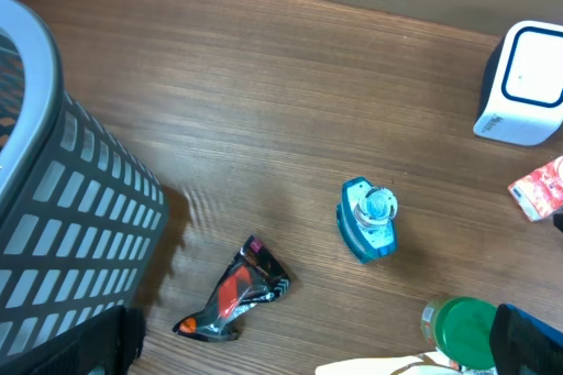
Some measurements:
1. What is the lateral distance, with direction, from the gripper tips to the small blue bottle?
right: 4.3 cm
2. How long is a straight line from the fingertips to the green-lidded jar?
roughly 29.8 cm
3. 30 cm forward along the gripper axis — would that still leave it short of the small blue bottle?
no
